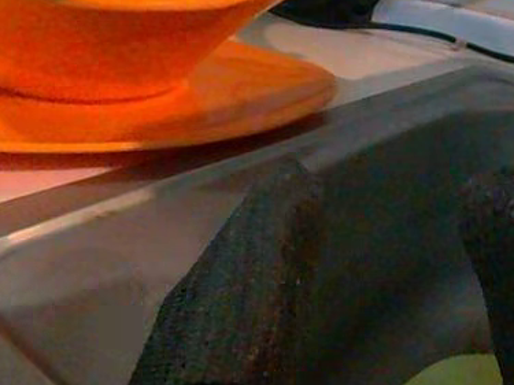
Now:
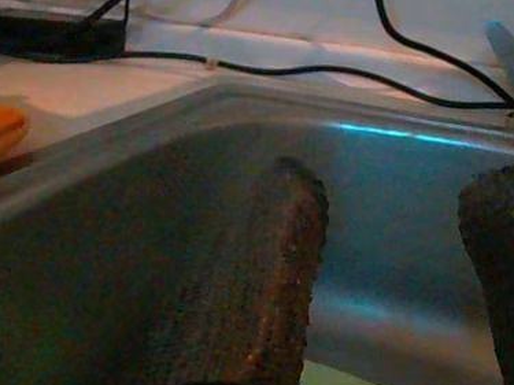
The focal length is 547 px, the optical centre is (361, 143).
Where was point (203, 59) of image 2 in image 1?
[452, 39]
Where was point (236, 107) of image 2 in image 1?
[494, 92]
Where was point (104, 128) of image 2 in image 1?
[380, 95]
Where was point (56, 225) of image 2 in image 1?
[356, 183]
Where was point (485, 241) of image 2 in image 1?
on the gripper
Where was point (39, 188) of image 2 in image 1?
[345, 144]
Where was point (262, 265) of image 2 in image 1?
on the gripper
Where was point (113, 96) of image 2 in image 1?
[374, 65]
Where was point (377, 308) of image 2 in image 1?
out of view
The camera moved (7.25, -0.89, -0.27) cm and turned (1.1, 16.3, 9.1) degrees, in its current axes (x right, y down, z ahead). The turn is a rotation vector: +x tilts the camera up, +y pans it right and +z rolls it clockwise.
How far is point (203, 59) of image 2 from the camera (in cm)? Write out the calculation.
Same point in image 1: (452, 39)
Lens distortion: small
Without the rotation = (452, 39) rotated by (-1.1, -16.3, -9.1) degrees = (279, 49)
Shift in x = 279 − 203 = 76 px
Pixels from centre = 279 − 361 = -82 px
Depth = (focal length × move right − pixels from centre × move ahead) / shift = (547 × 7.25 − (-82) × (-0.27)) / 76 = (3965.75 − 22.14) / 76 = 3943.61 / 76 = 51.9 cm
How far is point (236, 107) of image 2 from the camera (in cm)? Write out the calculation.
Same point in image 1: (494, 92)
Lens distortion: small
Without the rotation = (494, 92) rotated by (-1.1, -16.3, -9.1) degrees = (328, 96)
Shift in x = 328 − 236 = 92 px
Pixels from centre = 328 − 361 = -33 px
Depth = (focal length × move right − pixels from centre × move ahead) / shift = (547 × 7.25 − (-33) × (-0.27)) / 92 = (3965.75 − 8.91) / 92 = 3956.84 / 92 = 43.0 cm
